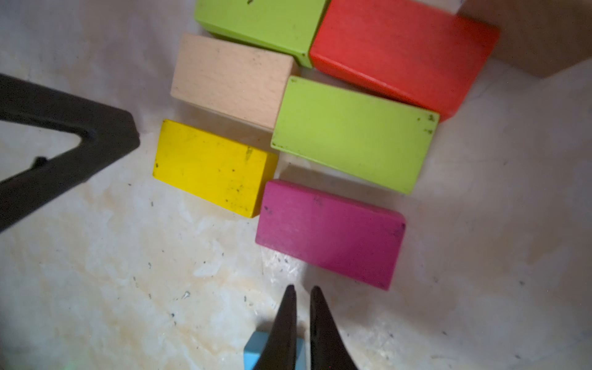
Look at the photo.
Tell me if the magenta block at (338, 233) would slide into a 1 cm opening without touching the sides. No
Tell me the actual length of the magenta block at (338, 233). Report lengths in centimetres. 6.0 cm
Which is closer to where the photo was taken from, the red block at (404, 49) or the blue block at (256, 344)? The red block
